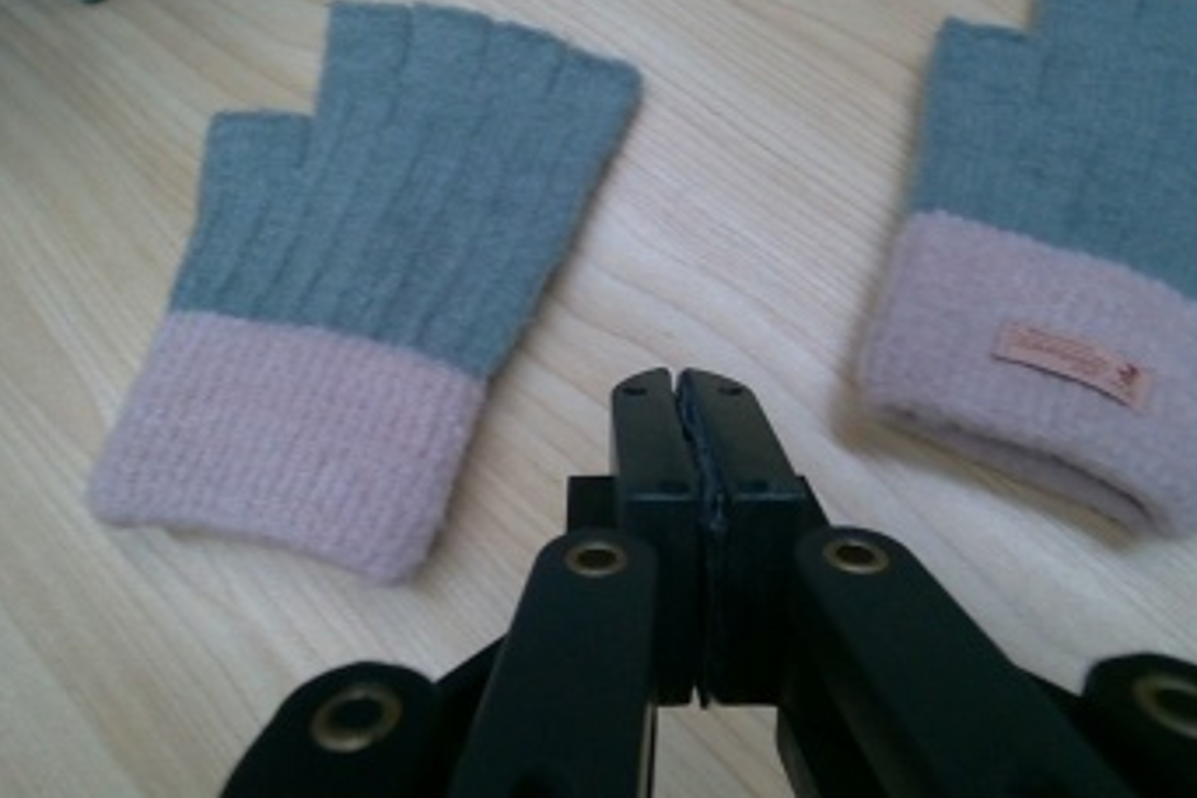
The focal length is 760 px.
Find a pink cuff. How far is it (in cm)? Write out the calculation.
Location: (1048, 362)
Endpoints: (1013, 475), (1104, 259)
Span in the image = √((1104 - 1013)² + (475 - 259)²) = 234 px
Actual span ≈ 5.4 cm
Distance from the camera = focal length · actual span / span in the image = 760 · 5.4 / 234 = 17.5 cm
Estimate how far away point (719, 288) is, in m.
0.196
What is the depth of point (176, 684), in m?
0.171
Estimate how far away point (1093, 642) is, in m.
0.166
